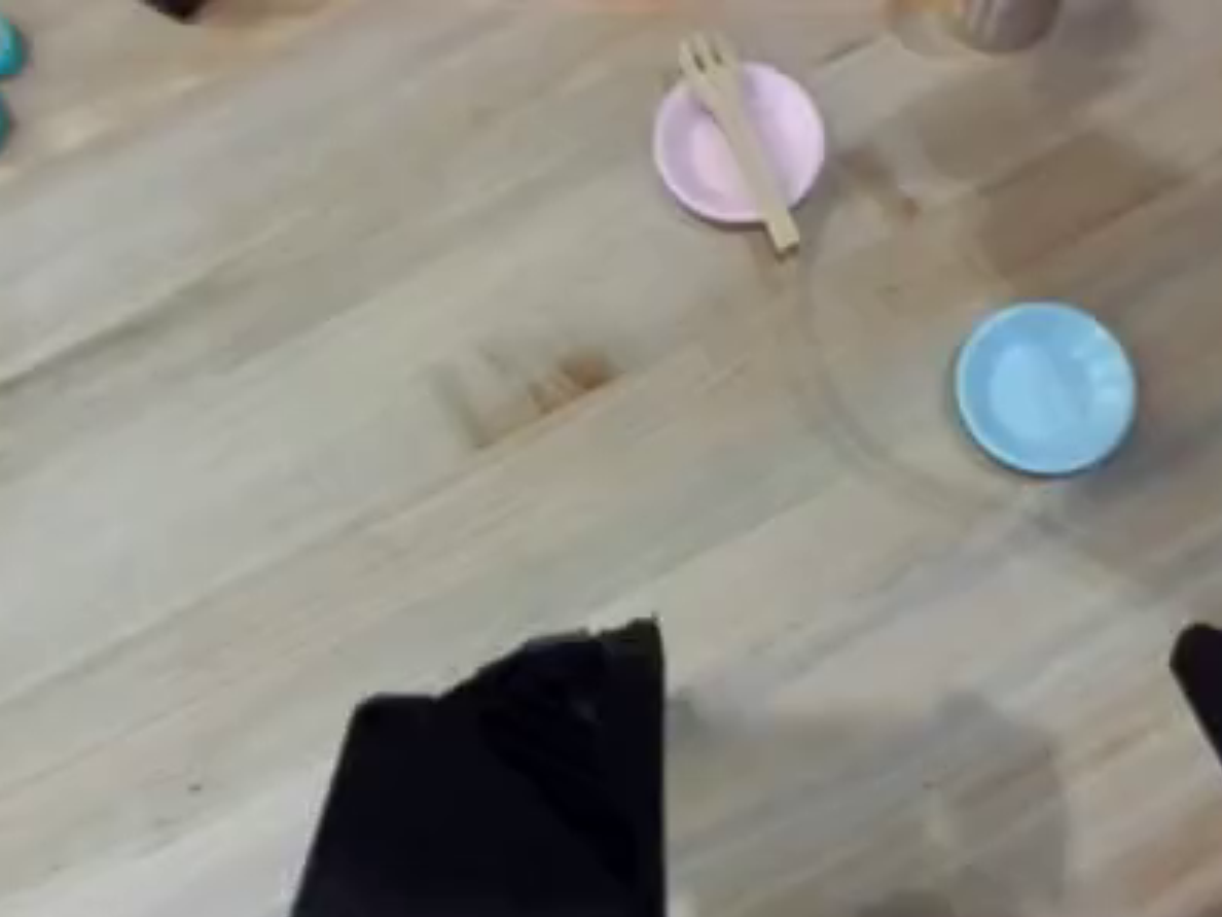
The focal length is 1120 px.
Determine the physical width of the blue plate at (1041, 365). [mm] roughly 79 mm
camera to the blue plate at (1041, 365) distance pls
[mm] roughly 509 mm
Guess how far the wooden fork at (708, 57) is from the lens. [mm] roughly 540 mm
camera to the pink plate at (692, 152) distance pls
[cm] roughly 53 cm
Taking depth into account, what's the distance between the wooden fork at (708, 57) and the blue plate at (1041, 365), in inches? roughly 9 in
